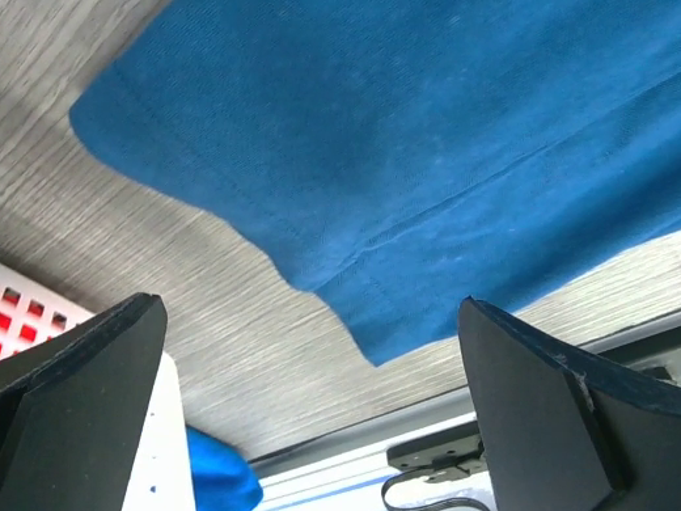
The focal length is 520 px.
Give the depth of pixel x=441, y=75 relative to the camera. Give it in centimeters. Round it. 15
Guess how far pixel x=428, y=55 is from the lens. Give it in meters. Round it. 0.15
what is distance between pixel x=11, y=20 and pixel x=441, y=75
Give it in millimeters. 127
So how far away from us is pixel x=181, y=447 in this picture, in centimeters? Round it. 24
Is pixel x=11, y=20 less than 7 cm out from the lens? no
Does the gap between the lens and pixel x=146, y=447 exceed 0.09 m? yes
